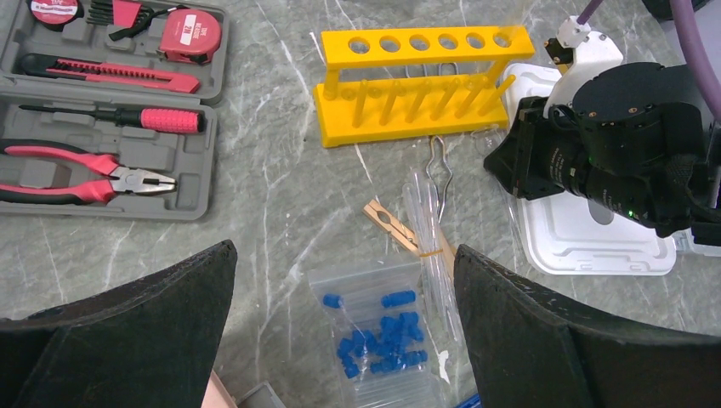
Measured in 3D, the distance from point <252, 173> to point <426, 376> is 26.7 centimeters.
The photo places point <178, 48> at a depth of 38.5 centimeters.
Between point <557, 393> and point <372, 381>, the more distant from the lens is point <372, 381>.
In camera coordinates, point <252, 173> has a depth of 39.2 centimeters.
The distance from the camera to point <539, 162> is 35.1 centimeters.
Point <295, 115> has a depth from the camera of 42.2 centimeters.
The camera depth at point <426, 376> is 34.5 centimeters.
